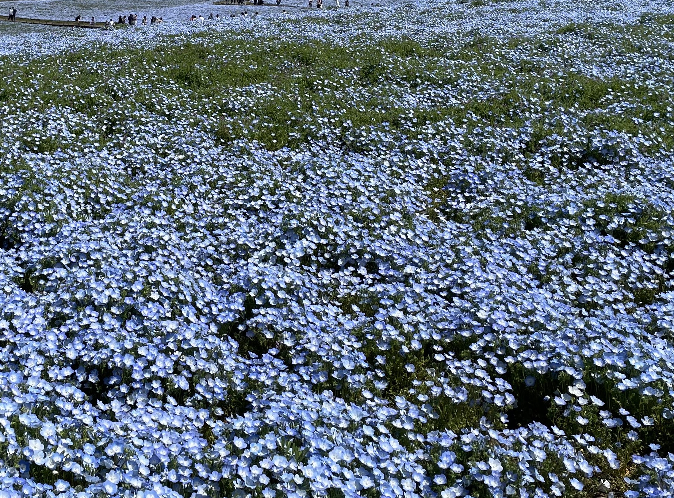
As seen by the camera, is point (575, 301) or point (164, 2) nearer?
point (575, 301)

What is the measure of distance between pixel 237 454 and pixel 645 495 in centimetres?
338

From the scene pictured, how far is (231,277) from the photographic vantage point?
31.2 feet

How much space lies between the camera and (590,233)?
11.1 meters

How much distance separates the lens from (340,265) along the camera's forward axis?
10.4 meters

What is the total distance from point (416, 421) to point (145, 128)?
1017 cm

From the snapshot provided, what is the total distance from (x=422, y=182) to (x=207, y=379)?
22.1ft

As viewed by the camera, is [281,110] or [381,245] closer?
[381,245]

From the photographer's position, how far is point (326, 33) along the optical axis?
28.1 metres

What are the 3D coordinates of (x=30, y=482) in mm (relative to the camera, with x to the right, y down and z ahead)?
(-2306, 1733, 5548)

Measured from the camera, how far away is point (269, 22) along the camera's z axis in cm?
3264

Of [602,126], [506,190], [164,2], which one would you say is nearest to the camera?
[506,190]

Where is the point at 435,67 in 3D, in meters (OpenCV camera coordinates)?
(2.78, -5.21, 20.76)

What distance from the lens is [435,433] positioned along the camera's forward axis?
710 cm

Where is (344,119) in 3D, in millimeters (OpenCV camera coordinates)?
(149, -2838, 15791)

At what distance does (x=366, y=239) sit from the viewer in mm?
10638

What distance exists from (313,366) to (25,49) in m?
23.4

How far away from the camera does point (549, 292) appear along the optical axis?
31.7 ft

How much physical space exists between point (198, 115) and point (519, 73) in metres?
9.00

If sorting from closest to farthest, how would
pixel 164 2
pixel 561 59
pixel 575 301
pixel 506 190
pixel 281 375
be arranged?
pixel 281 375 < pixel 575 301 < pixel 506 190 < pixel 561 59 < pixel 164 2

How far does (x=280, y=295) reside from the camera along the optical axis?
916 cm

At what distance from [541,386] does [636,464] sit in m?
1.18

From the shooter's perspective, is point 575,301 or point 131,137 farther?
point 131,137
